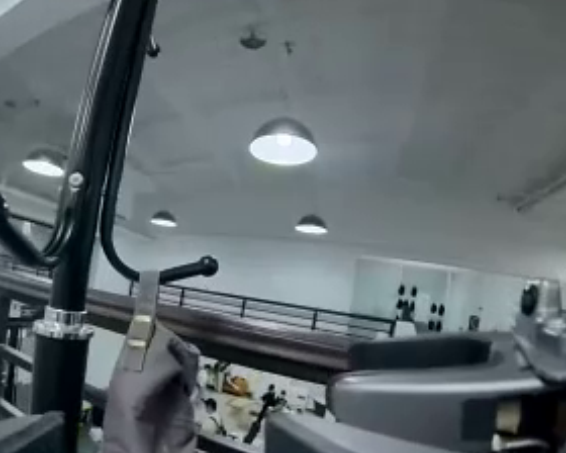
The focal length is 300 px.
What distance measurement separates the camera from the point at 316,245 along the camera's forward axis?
6.52 meters

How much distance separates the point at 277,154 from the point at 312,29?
119.5cm

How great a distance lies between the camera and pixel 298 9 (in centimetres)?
237.9

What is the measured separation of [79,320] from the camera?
20.3 centimetres

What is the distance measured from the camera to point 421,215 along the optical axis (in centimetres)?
603.3

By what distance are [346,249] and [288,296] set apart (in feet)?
4.97

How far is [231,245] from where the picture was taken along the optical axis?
20.846 ft

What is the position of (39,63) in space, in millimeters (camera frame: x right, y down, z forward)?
(-2462, -1964, 2495)

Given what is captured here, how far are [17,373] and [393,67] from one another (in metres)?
6.80

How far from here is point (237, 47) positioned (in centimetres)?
279.2

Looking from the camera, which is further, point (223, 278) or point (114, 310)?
point (223, 278)

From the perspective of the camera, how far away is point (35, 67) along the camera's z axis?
8.296 ft

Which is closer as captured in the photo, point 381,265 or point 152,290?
point 152,290

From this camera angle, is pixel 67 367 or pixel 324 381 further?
pixel 324 381

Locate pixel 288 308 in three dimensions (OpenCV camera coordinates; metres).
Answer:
(0.152, 1.682, 6.400)

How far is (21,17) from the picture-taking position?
922mm

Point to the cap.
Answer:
[148, 433]

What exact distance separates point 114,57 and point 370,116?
3.98 m
